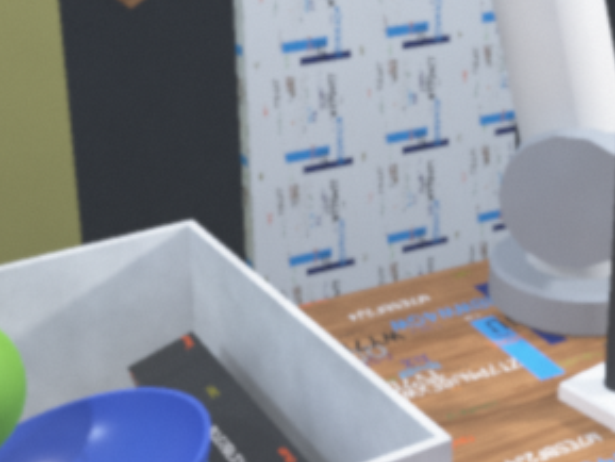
Operator: Now find how far the surface at column 311, row 424 is from the surface at column 339, row 26. In meters, please. Answer in JSON.
Robot: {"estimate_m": 1.346}
Operator: Now find how far the surface at column 533, row 54 is from the surface at column 196, row 245. In meters, please. Answer in JSON.
Robot: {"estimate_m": 0.270}
Operator: Now find how far the surface at column 205, row 326 is from the surface at column 326, row 116. In meters, please. Answer in JSON.
Robot: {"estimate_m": 1.234}
Operator: Does the surface at column 533, row 54 or the surface at column 303, row 120 sit farther from the camera? Answer in JSON.
Robot: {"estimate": "surface at column 303, row 120"}
Operator: Please report the distance between the lens and the surface at column 196, row 245. In meters, please. Answer in JSON.
Robot: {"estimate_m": 0.838}
Operator: What's the distance from my viewpoint to the surface at column 311, row 424, in meters? Answer in JSON.
Robot: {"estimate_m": 0.737}
Operator: From the camera, how far is the surface at column 326, row 116, in meters? Answer in JSON.
Robot: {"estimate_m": 2.061}
